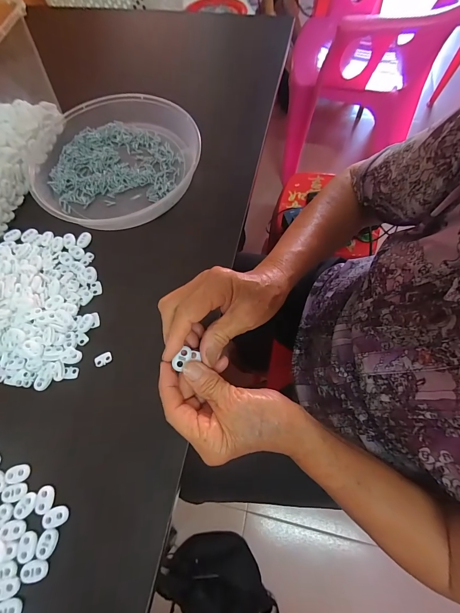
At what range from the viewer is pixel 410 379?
26.5cm

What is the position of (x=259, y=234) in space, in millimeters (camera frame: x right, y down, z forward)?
(129, -315, 1304)

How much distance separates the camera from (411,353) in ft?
0.88

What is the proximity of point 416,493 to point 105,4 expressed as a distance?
1.03 meters

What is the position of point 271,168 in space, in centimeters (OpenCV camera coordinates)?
(18.2, -59.9, 129.3)

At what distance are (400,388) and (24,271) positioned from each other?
43.4 cm

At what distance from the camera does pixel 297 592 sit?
0.84 m

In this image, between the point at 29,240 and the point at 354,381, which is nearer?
the point at 354,381

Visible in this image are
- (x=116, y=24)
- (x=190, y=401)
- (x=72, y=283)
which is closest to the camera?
(x=190, y=401)

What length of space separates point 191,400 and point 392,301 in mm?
207

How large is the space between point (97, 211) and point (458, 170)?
40.9cm

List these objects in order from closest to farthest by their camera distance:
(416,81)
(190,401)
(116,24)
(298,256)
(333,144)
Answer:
(190,401)
(298,256)
(116,24)
(416,81)
(333,144)

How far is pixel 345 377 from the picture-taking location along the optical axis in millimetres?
330

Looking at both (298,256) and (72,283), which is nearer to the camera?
(298,256)

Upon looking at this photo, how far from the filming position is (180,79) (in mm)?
710

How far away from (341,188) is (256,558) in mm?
1008

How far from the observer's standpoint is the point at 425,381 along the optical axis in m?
0.26

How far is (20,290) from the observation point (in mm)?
346

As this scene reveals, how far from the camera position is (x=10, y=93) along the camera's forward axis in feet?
1.57

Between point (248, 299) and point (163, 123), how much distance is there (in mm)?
365

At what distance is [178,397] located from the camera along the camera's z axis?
24.2 centimetres

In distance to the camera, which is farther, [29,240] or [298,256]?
[29,240]

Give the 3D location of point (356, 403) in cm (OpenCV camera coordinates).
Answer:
(13.8, 10.6, 32.4)
